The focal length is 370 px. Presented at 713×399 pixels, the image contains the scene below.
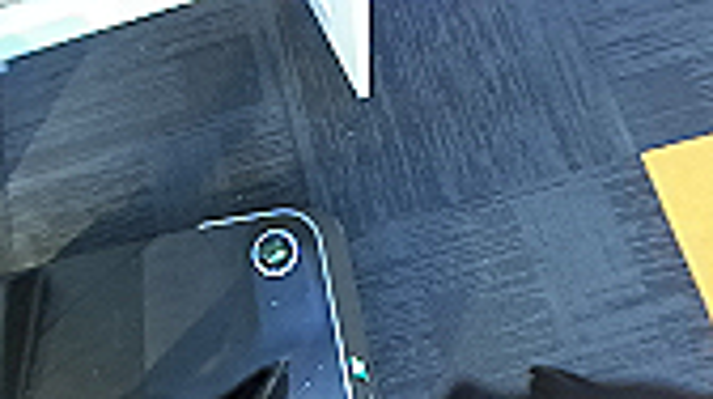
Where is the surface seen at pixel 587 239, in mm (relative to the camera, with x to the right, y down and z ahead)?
(437, 67, 668)

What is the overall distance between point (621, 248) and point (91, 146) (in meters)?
1.075

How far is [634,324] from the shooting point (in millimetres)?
637

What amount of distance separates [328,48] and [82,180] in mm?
594

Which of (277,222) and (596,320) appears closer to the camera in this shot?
(277,222)

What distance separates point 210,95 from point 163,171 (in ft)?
0.620

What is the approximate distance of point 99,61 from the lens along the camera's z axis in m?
0.832

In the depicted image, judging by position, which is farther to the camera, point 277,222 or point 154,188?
point 154,188

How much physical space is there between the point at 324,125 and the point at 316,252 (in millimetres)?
382

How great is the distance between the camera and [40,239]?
77.2cm

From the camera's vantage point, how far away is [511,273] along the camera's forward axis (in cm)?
67.3

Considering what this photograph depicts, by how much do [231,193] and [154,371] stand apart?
0.389m

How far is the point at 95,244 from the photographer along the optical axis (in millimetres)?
757

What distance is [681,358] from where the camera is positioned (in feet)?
2.037

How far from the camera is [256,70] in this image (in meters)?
0.790

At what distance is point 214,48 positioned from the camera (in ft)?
2.650

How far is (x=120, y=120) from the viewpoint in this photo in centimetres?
80.1

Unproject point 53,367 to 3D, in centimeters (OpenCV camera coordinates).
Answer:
(-37.6, 21.1, 47.1)

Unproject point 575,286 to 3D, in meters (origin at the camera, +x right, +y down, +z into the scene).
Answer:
(0.408, 0.149, 0.657)

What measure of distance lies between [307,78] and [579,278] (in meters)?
0.645

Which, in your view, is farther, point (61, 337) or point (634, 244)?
point (634, 244)
